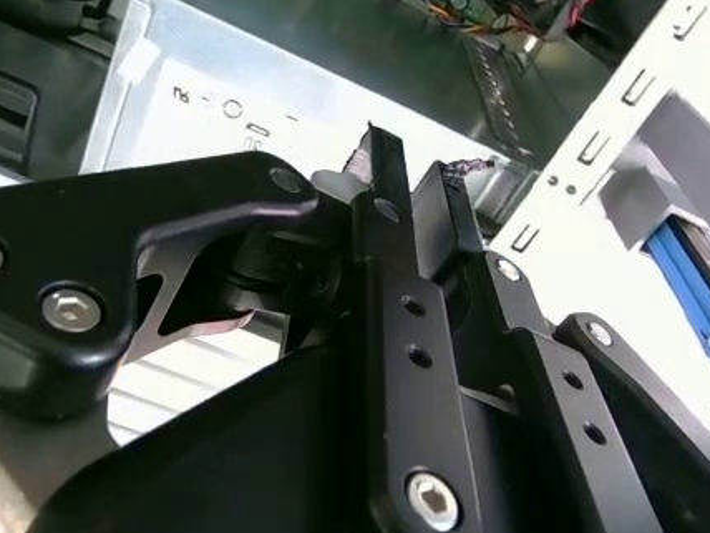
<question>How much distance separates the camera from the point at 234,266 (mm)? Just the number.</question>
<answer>108</answer>
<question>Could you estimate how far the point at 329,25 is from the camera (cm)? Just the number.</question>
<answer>24.1</answer>
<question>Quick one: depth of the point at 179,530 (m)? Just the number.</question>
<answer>0.060</answer>
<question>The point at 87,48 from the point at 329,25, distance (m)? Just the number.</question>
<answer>0.178</answer>
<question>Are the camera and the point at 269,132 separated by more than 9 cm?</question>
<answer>Yes.</answer>
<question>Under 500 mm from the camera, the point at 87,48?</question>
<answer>Yes.</answer>
